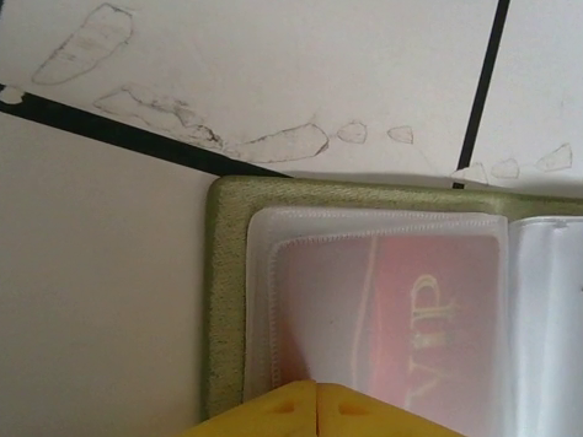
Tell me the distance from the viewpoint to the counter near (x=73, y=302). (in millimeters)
The counter near (x=73, y=302) sits about 81 mm away.
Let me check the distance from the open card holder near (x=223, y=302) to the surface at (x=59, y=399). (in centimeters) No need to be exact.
3 cm or so.
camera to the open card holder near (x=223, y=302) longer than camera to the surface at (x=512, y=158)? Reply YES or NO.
NO
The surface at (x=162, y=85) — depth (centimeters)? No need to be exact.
Maybe 8 cm.
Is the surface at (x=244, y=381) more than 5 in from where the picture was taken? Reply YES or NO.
NO
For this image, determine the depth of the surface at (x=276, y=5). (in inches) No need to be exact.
The depth is 4 in.
